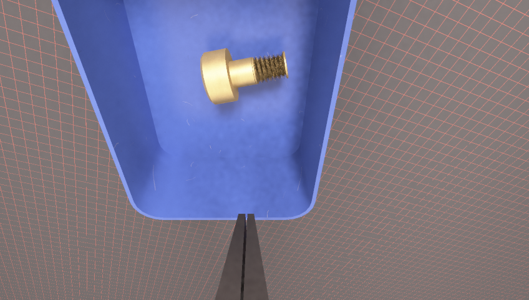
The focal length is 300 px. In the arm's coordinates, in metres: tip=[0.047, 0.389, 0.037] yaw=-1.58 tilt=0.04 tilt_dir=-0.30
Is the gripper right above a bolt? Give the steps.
Bolt: pixel (236, 73)
Spot straight below the gripper: (251, 76)
Gap right in the image: about -0.010 m
Gap up in the image: about 0.002 m
Image right, in the arm's axes = (cos(yaw), sin(yaw)) = (cos(-1.58), sin(-1.58)) = (-0.009, -1.000)
Image up, in the arm's axes = (-sin(yaw), cos(yaw)) = (1.000, -0.009)
Move = gap right * image right + gap up * image up = -0.010 * (-0.009, -1.000) + 0.002 * (1.000, -0.009) = (0.002, 0.010) m
Goal = tip + move = (0.047, 0.389) + (0.002, 0.010) = (0.049, 0.399) m
Distance to move = sqrt(0.002^2 + 0.010^2) = 0.010 m
Lined up (within 0.02 m)? 0.010 < 0.02, so yes
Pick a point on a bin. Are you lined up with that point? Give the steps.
Bin: pixel (198, 137)
Spot straight below the gripper: (251, 76)
Gap right in the image: about -0.051 m
Gap up in the image: about -0.073 m
Image right, in the arm's axes = (cos(yaw), sin(yaw)) = (cos(-1.58), sin(-1.58)) = (-0.009, -1.000)
Image up, in the arm's axes = (-sin(yaw), cos(yaw)) = (1.000, -0.009)
Move = gap right * image right + gap up * image up = -0.051 * (-0.009, -1.000) + (-0.073) * (1.000, -0.009) = (-0.073, 0.052) m
Goal = tip + move = (0.047, 0.389) + (-0.073, 0.052) = (-0.026, 0.441) m
Distance to move = sqrt((-0.073)^2 + 0.052^2) = 0.090 m
Lined up (within 0.02 m)? 0.090 >= 0.02, so no
